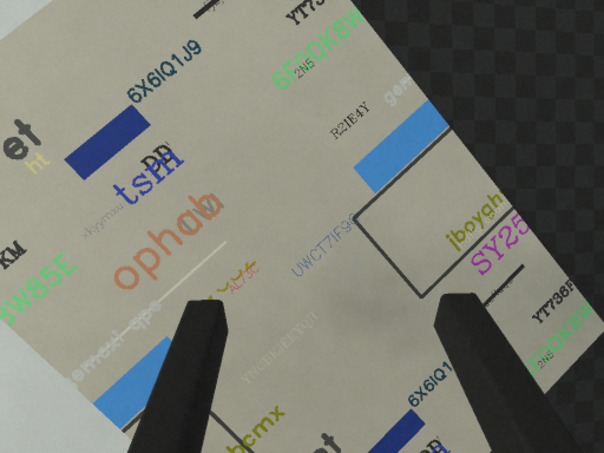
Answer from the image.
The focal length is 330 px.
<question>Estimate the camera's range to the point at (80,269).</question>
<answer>0.14 m</answer>
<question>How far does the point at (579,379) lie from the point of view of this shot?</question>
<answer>0.18 m</answer>
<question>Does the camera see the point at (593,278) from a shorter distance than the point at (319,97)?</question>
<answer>nope</answer>
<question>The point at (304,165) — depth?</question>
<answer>0.16 m</answer>
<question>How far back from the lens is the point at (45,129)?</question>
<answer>0.14 m</answer>
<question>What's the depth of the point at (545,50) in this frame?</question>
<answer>0.17 m</answer>
